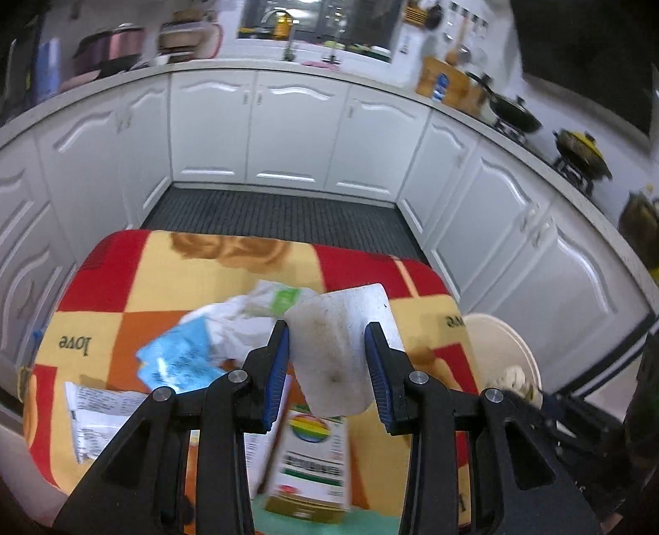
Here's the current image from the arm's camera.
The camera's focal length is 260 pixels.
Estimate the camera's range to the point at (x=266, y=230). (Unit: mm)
1206 millimetres.
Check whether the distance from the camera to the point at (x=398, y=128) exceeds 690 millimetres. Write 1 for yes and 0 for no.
1
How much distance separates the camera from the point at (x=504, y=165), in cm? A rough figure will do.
71 centimetres.
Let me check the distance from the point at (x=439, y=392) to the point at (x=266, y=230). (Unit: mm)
1207 millimetres.
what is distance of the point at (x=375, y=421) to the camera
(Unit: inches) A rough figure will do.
9 inches.
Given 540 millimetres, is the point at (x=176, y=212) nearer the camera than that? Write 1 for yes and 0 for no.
0
